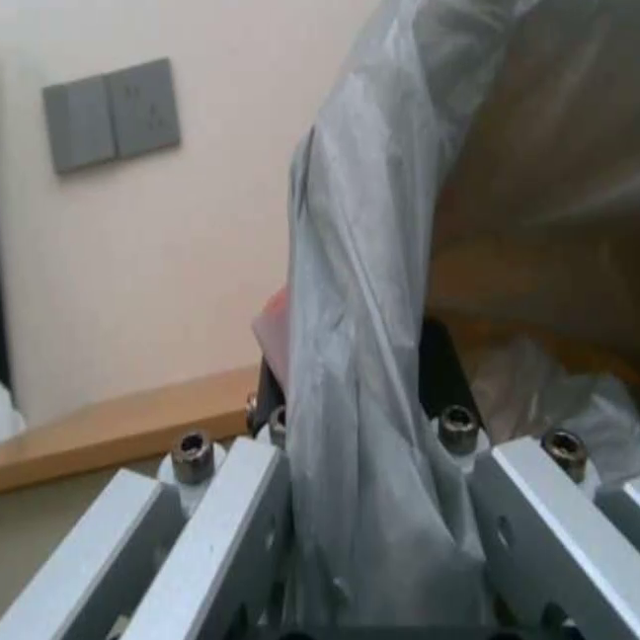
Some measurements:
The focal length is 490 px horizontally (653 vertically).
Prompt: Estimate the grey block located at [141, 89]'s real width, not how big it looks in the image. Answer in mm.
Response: 83 mm

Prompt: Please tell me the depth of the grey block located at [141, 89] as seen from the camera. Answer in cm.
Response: 64.0 cm

